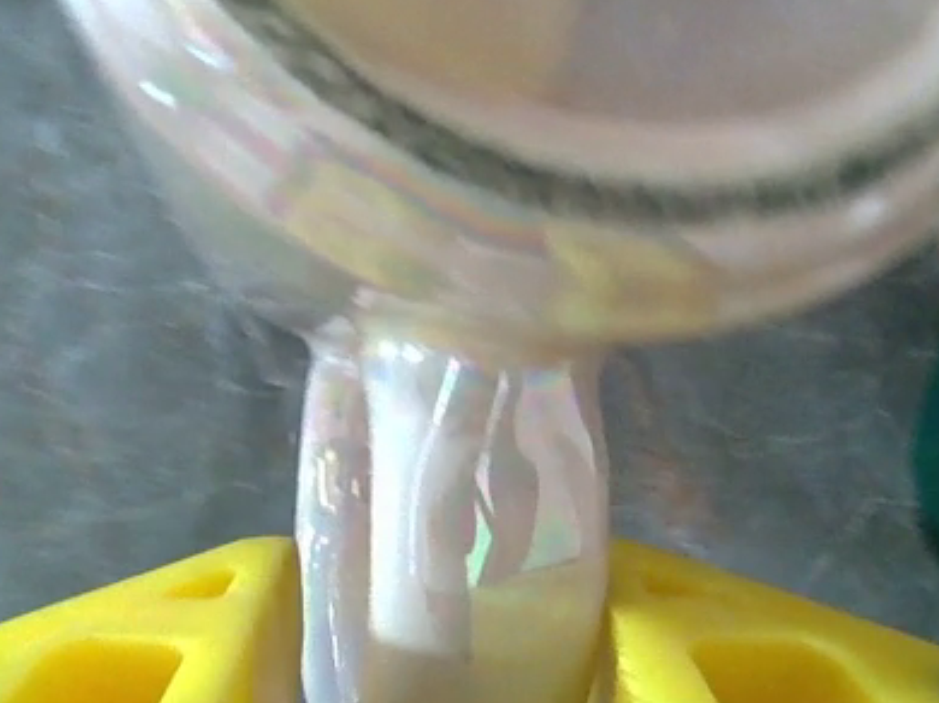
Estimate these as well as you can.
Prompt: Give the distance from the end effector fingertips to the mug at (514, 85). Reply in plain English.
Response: The distance from the fingertips to the mug at (514, 85) is 5.6 centimeters.

